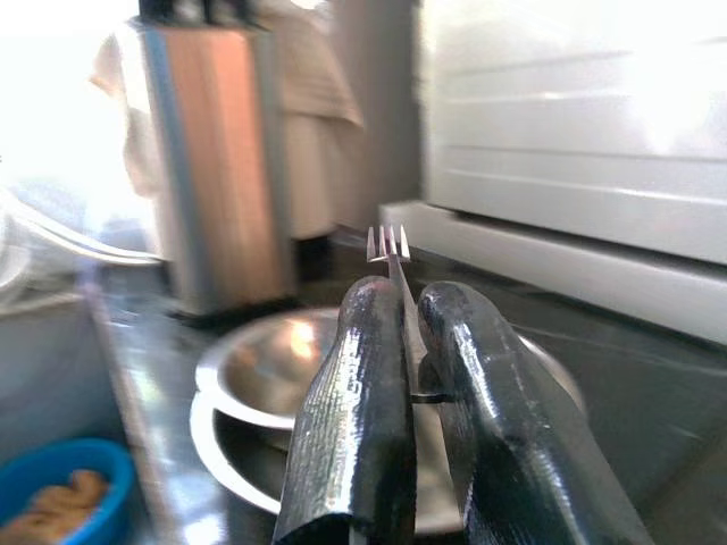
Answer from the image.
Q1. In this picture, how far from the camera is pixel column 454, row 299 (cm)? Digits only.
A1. 8.5

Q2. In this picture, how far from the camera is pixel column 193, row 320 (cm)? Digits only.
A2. 37.7

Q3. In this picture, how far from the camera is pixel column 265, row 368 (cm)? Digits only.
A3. 25.1

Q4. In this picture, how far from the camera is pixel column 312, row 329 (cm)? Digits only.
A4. 27.7

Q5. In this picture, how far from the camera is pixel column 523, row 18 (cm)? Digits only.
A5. 41.9

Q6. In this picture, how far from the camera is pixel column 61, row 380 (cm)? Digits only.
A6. 47.2

